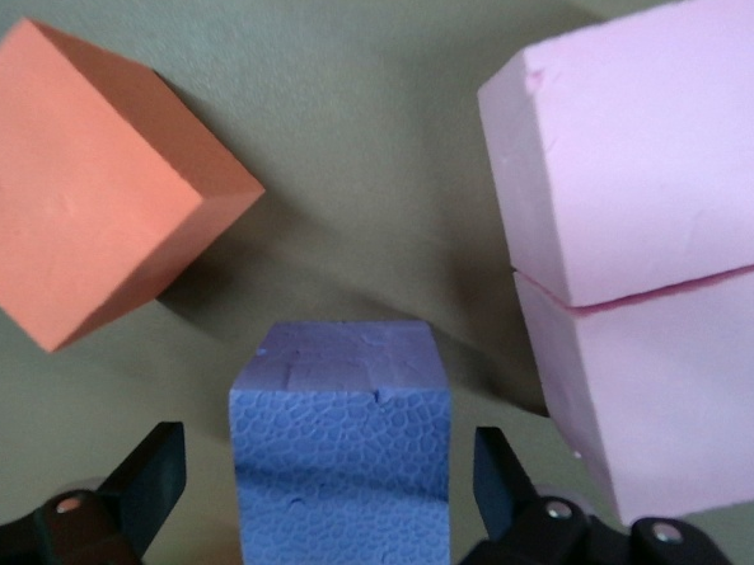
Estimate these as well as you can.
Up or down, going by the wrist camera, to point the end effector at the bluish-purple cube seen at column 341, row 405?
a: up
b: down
a

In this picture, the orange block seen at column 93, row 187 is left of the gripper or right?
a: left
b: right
a

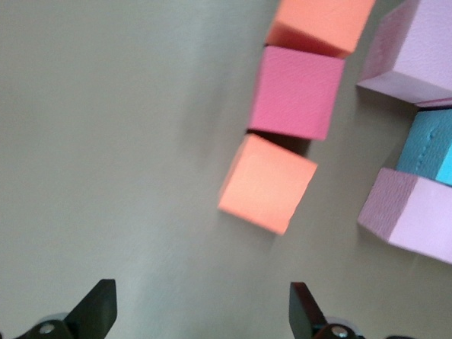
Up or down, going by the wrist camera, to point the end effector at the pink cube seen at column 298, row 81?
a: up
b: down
a

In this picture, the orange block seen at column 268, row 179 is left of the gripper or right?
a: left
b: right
b

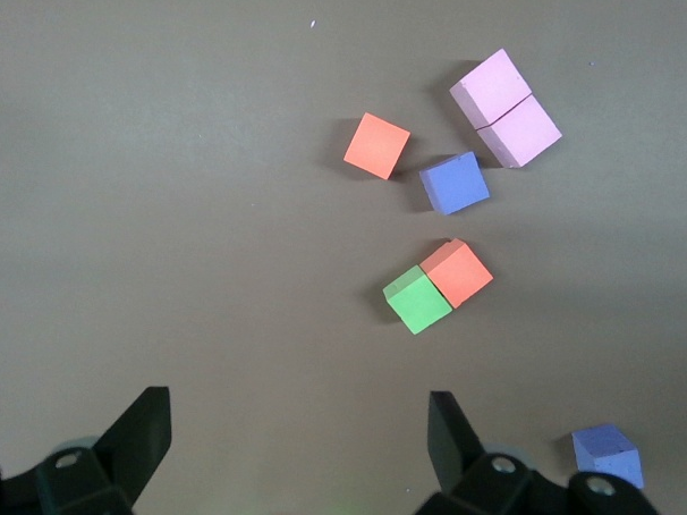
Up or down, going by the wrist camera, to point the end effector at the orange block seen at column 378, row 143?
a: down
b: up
b

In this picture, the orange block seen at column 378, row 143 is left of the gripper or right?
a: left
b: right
b

